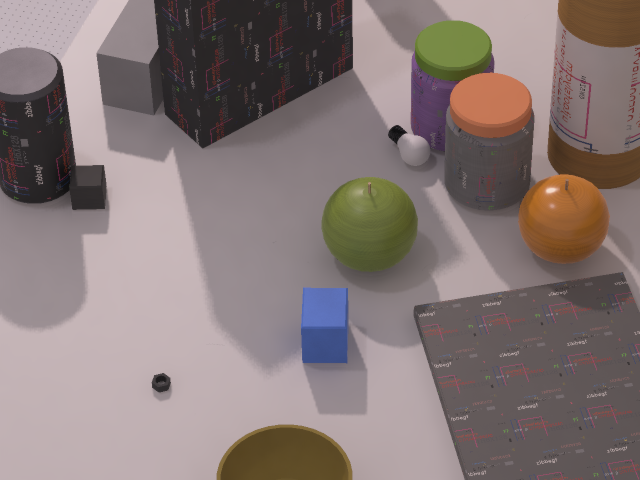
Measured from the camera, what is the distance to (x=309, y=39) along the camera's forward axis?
73.65 inches

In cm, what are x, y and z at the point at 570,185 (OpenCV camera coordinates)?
(19.9, -4.3, 172.8)

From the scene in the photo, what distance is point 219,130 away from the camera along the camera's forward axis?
186.4 cm

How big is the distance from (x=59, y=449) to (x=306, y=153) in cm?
36.9

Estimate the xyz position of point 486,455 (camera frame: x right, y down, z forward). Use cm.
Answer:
(12.3, 15.9, 160.9)

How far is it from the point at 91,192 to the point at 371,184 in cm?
24.0

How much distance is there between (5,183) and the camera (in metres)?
1.813

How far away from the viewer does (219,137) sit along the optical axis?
1.869 m

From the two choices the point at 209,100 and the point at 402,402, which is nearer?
the point at 402,402

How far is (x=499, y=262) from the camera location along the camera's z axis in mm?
1763

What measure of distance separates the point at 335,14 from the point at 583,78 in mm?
246

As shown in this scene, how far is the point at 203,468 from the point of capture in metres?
1.621

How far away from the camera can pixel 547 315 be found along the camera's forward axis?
170.5 cm

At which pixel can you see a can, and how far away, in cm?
[34, 127], 175.6 cm

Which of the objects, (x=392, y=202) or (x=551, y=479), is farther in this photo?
(x=392, y=202)

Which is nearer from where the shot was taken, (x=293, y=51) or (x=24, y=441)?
(x=24, y=441)

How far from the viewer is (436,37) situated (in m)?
1.813

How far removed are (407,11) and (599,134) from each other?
0.935 feet
